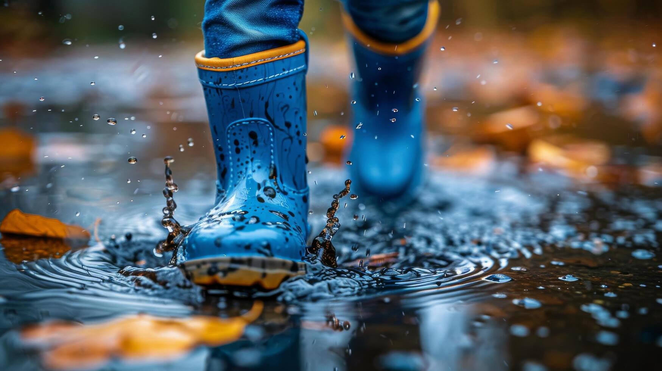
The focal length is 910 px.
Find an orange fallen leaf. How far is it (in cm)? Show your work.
Location: (571, 155)
Opposite edges: (529, 148), (607, 161)
Size in the image = √((607 − 529)² + (161 − 148)²) = 79 px
True size ≈ 9.7 cm
Depth = focal length × true size / size in the image = 910 × 9.7 / 79 = 111.7 cm
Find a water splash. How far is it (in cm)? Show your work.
Location: (170, 215)
Opposite edges: (169, 156), (170, 263)
Size in the image = √((170 − 169)² + (263 − 156)²) = 107 px
True size ≈ 8.3 cm
Depth = focal length × true size / size in the image = 910 × 8.3 / 107 = 70.6 cm
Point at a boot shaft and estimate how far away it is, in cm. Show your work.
Location: (258, 116)
Opposite edges: (253, 54), (262, 181)
Size in the image = √((262 − 253)² + (181 − 54)²) = 127 px
True size ≈ 9.5 cm
Depth = focal length × true size / size in the image = 910 × 9.5 / 127 = 68.1 cm
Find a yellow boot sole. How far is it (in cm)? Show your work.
Location: (243, 271)
Opposite edges: (186, 271), (305, 271)
Size in the image = 305 − 186 = 119 px
True size ≈ 7.8 cm
Depth = focal length × true size / size in the image = 910 × 7.8 / 119 = 59.6 cm
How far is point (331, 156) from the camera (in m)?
1.163
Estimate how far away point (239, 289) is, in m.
0.597
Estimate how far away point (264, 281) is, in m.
0.595
